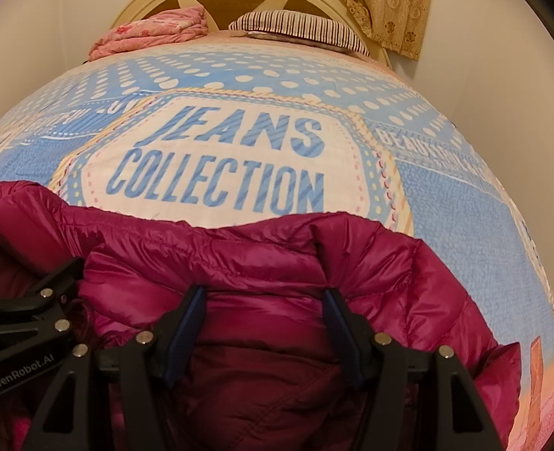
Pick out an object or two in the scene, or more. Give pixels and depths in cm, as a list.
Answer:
- shiny magenta puffer jacket (268, 255): 11.0 cm

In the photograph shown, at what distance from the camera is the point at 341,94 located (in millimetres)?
350

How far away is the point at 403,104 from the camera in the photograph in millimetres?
411

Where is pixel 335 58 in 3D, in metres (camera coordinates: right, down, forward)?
(0.214, -0.578, 0.649)

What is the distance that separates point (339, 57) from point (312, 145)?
30.56 inches

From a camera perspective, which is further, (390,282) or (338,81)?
(338,81)

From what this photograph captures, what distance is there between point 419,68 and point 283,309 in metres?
1.74

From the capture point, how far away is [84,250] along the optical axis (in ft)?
0.35

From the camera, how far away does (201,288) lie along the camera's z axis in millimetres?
99

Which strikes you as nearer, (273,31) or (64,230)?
(64,230)

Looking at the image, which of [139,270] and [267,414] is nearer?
[267,414]

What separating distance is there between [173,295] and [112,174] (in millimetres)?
126

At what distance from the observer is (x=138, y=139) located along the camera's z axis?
18.8 centimetres

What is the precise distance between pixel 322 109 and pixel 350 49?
865 mm

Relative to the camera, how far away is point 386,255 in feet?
0.38

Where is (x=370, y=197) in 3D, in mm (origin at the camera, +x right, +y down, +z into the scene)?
(77, -23, 181)

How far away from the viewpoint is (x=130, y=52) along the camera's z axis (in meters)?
0.61

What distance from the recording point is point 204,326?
0.310 ft
